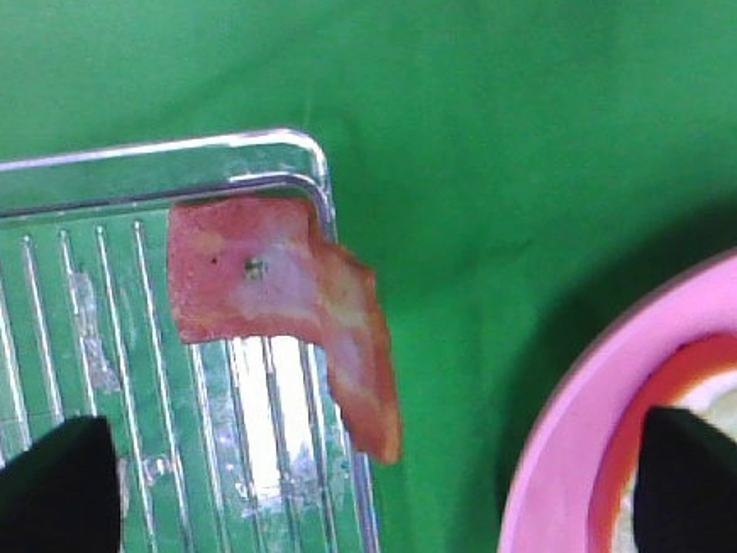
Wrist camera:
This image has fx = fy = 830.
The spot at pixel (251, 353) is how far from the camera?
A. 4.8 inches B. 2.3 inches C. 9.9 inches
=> C. 9.9 inches
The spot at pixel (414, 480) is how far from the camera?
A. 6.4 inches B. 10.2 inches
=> B. 10.2 inches
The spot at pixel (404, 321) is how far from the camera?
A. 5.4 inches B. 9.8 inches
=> B. 9.8 inches
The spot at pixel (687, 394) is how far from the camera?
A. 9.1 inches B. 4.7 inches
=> A. 9.1 inches
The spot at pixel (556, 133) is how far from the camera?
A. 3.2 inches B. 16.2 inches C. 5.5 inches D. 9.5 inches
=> D. 9.5 inches
